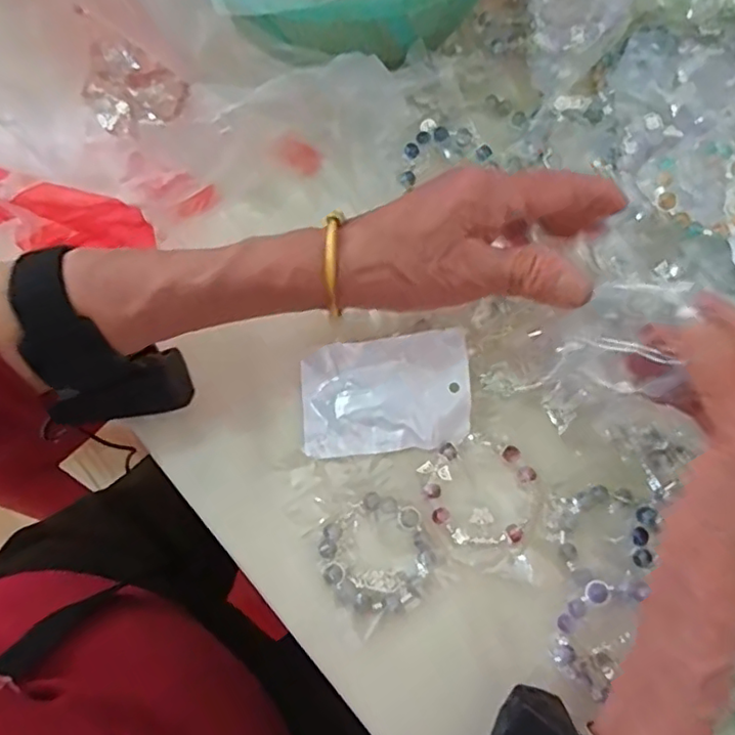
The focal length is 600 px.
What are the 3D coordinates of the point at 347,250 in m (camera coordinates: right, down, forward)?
(-0.008, -0.050, 0.264)

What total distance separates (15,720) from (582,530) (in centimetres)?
28.7

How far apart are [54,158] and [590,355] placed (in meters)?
0.31

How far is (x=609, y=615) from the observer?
31.2 centimetres

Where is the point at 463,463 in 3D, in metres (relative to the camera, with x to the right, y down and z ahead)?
(0.055, 0.055, 0.337)

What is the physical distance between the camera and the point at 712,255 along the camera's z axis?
1.097ft

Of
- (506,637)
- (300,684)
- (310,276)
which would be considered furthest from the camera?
(300,684)

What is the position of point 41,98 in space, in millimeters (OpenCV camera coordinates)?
(-166, -137, 323)

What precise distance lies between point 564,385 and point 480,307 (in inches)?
2.64

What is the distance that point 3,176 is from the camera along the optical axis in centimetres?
34.8

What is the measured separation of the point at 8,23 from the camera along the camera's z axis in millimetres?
295

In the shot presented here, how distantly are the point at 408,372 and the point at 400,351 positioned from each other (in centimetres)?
1.3

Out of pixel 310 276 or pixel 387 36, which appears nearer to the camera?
pixel 310 276

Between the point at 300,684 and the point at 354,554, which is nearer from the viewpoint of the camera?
the point at 354,554

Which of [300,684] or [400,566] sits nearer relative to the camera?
[400,566]

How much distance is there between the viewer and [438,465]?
337 millimetres

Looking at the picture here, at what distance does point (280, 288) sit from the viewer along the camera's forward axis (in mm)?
274

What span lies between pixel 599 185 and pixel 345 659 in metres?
0.26

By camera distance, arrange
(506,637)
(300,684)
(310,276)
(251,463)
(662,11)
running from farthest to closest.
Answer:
(300,684)
(662,11)
(251,463)
(506,637)
(310,276)

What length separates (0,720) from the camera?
261mm

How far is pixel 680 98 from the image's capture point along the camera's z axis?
37.6 cm

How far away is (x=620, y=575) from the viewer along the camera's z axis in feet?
1.00

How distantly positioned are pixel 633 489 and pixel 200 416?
9.75 inches
